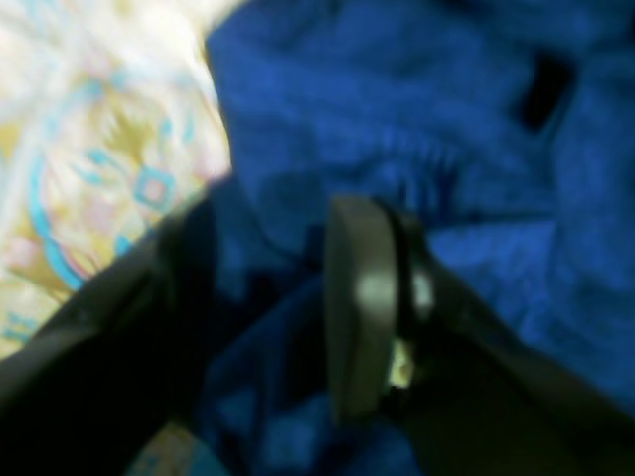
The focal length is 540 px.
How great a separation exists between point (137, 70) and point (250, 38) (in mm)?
43

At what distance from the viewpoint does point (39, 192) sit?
18.1 centimetres

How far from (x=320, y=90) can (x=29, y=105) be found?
0.100 m

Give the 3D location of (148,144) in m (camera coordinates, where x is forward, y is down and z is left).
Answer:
(0.187, -0.032, 0.059)

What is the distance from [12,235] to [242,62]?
0.097 meters

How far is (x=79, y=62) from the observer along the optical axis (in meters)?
0.186

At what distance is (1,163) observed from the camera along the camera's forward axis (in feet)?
0.590

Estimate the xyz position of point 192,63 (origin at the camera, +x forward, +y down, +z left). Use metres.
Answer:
(0.192, -0.061, 0.044)

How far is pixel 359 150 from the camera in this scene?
0.175 meters

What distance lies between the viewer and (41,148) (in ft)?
0.597

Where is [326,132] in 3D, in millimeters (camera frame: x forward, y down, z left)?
(175, -33, -3)

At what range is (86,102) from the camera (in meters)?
0.185

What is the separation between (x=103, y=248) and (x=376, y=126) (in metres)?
0.100

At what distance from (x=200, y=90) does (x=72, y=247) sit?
2.77 inches

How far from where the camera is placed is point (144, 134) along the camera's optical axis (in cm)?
18.8

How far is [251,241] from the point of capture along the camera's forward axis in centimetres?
17.0

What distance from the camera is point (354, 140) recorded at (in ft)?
0.574

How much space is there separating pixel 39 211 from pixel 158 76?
6.2cm
